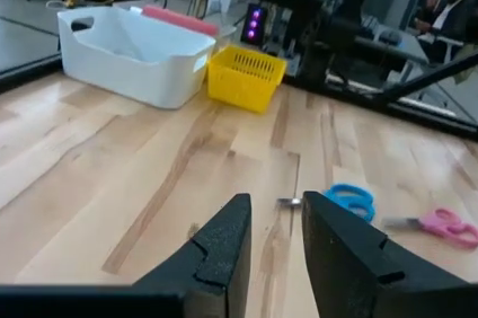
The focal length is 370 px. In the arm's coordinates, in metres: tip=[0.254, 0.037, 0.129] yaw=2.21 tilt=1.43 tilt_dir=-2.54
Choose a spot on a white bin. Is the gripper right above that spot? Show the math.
White bin: pixel (118, 64)
Spot straight below the gripper: below the picture
Error right in the picture ≈ -0.154 m
Error up in the picture ≈ 0.383 m
Picture right, in the arm's axes = (cos(yaw), sin(yaw)) = (cos(2.21), sin(2.21)) = (-0.597, 0.803)
Picture up, in the arm's axes = (-sin(yaw), cos(yaw)) = (-0.803, -0.597)
Move = error right · picture right + error up · picture up = -0.154 · (-0.597, 0.803) + 0.383 · (-0.803, -0.597) = (-0.216, -0.352) m
Target = tip + move = (0.254, 0.037) + (-0.216, -0.352) = (0.038, -0.315) m
Distance to move = √((-0.216)² + (-0.352)²) = 0.413 m
Lined up (within 0.02 m)? 0.413 ≥ 0.02, so no
